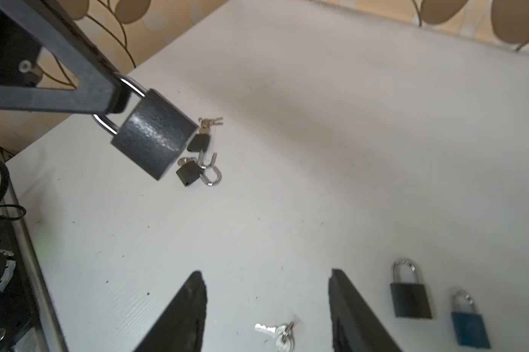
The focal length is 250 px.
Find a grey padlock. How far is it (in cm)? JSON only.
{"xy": [153, 134], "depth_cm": 12.0}
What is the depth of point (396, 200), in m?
0.319
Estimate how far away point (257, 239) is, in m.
0.323
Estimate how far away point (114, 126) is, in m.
0.123
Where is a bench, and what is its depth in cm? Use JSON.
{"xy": [387, 106], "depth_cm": 40.3}
